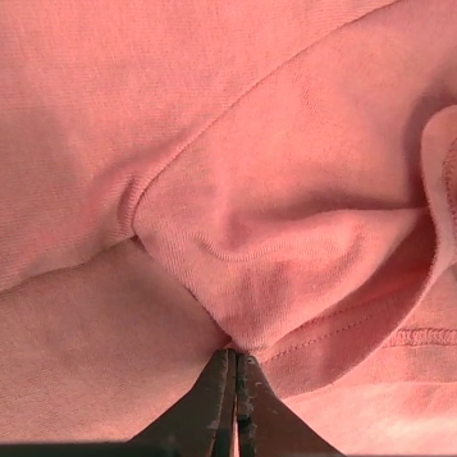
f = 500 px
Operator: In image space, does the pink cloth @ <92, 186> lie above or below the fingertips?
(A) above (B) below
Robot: (A)
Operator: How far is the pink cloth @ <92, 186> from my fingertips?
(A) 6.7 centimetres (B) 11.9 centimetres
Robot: (A)
